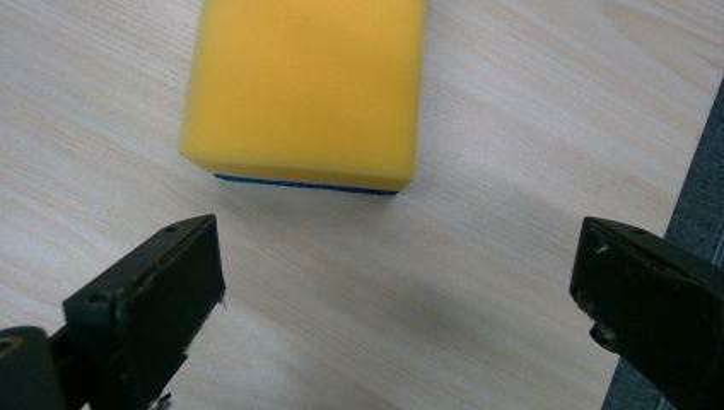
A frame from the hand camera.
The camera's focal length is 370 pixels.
Depth reading at the sponge at (308, 91)? (Unit: millimeters) 107 millimetres.
Which one is closer to the lens, the spot at (449, 43) or the spot at (251, 23), in this image? The spot at (251, 23).
In three-dimensional space, how far apart are the spot at (243, 272) and the sponge at (308, 91)? (Unit: millimeters) 69 millimetres.
